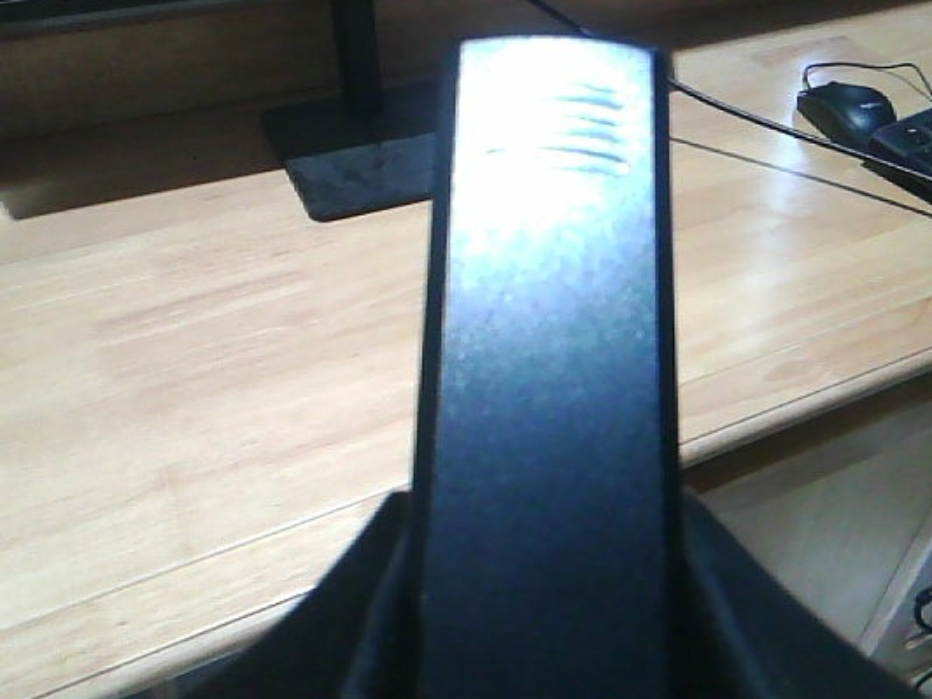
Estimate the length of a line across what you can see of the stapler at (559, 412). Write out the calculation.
Actual size ~ 3.0 cm
Edges: (419, 412), (675, 412)
Apparent size = 675 - 419 = 256 px
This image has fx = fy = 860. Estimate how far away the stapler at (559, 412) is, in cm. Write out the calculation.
Distance = focal length * actual size / apparent size = 860 * 3.0 / 256 = 10.1 cm
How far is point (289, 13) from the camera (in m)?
0.770
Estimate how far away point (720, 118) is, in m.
0.799
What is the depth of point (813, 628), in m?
0.086
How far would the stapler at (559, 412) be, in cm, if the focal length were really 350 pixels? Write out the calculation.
Distance = focal length * actual size / apparent size = 350 * 3.0 / 256 = 4.1 cm
